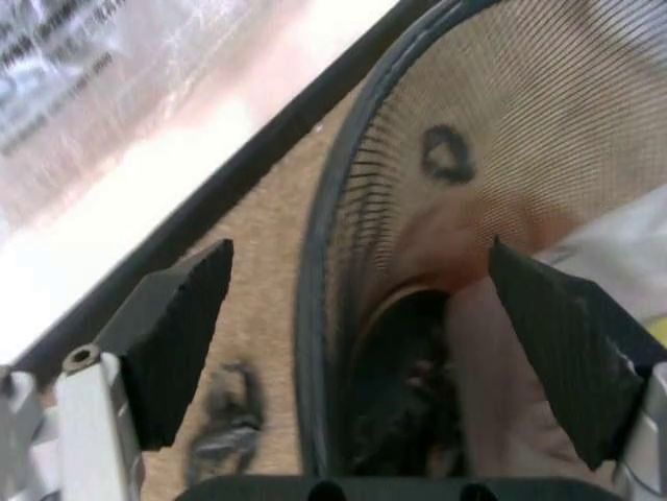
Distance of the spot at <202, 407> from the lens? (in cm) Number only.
32.4
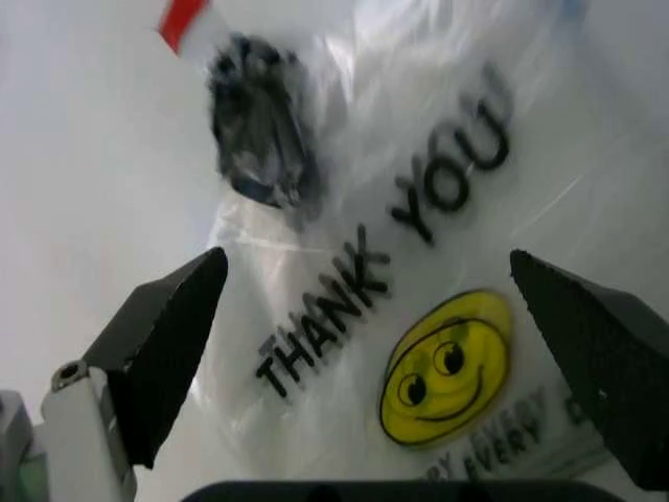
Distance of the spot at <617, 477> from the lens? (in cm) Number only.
22.0
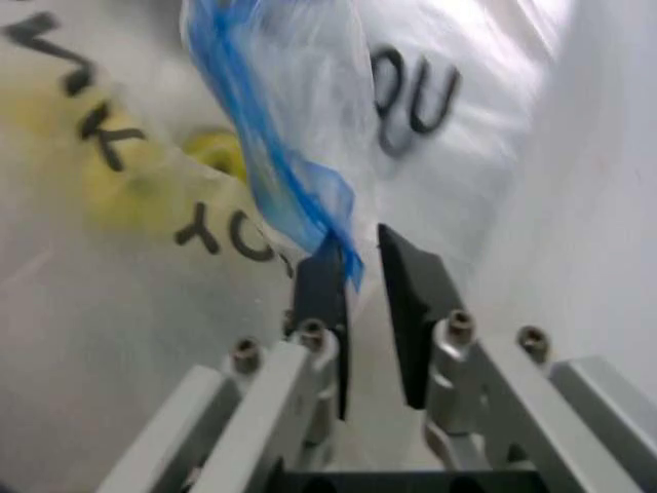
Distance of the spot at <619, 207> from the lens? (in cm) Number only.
18.3
